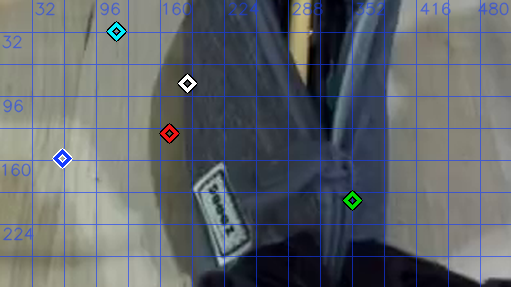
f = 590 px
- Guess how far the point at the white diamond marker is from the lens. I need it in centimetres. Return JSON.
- {"answer_cm": 23.1}
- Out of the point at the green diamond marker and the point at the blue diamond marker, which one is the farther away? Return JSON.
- {"answer": "point at the blue diamond marker"}
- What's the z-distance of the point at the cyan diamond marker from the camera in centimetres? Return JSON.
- {"answer_cm": 32.1}
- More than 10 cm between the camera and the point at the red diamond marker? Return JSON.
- {"answer": true}
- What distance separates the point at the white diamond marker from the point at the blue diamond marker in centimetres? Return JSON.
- {"answer_cm": 8.3}
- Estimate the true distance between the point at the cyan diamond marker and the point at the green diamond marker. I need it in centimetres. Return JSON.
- {"answer_cm": 18.6}
